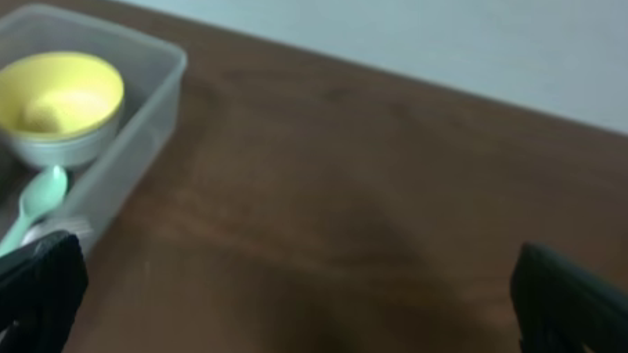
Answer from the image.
How far past the fingertips, in the pointing direction, is the yellow bowl near <54, 96>? (in inches) Digits only.
13.5
whats the distance to the container near <39, 29> from the gripper fingers
(in inches) Digits only.
17.6
how far left-right is the yellow bowl near <54, 96> relative to the hand
(in inches) Digits only. Use signs: + is right.
-9.5
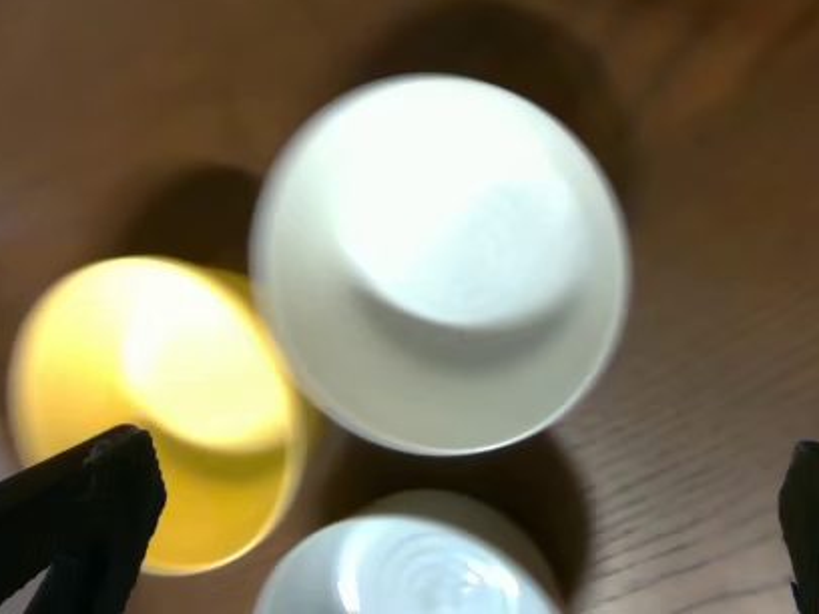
How far past the fingertips, in the pointing direction, is the yellow bowl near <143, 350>? (in inches) Digits only.
6.4
how far left-right is the yellow bowl relative to the hand
(in inches) Digits only. Positive means right.
-5.4
